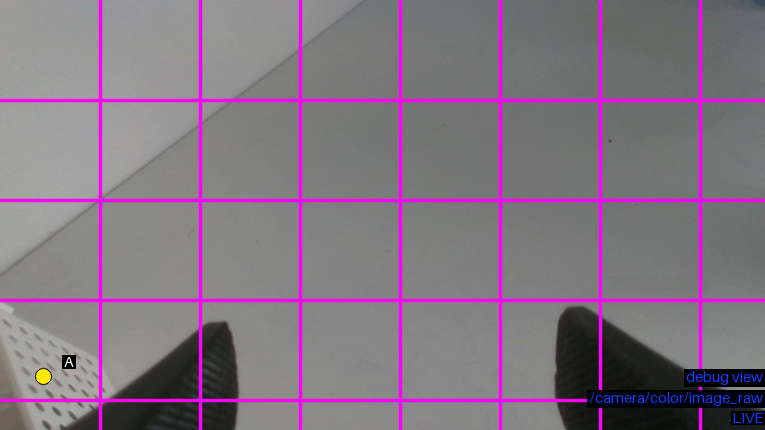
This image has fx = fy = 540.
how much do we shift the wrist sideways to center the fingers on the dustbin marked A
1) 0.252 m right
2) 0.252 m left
2
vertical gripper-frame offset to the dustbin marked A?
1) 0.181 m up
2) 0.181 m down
2
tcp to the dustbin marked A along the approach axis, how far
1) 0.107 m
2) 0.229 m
2
